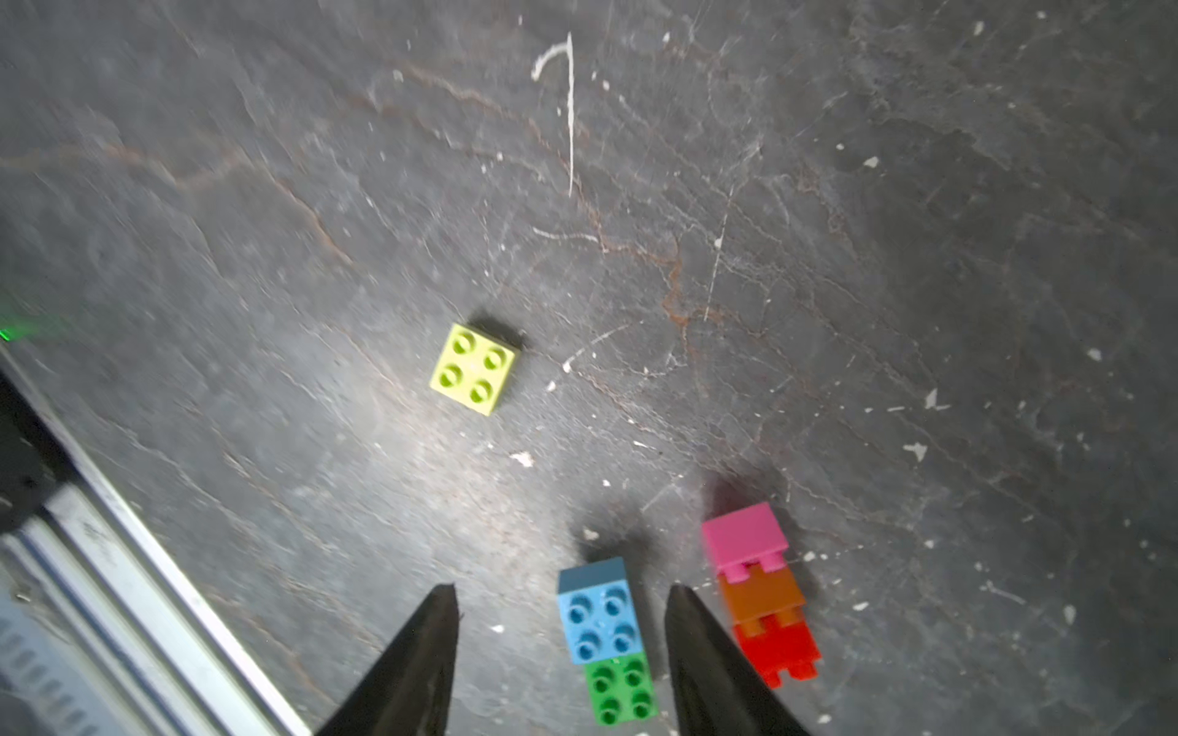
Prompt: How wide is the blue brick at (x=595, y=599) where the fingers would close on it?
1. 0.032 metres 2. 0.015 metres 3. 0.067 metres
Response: 1.

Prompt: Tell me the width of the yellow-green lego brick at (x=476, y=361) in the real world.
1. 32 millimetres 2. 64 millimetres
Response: 1.

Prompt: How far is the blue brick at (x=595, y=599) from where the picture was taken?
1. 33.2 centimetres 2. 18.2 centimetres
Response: 2.

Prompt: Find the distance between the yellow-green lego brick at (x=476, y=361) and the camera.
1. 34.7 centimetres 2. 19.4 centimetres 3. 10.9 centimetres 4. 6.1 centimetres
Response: 2.

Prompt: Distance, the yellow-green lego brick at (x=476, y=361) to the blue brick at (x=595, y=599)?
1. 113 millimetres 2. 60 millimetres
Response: 1.

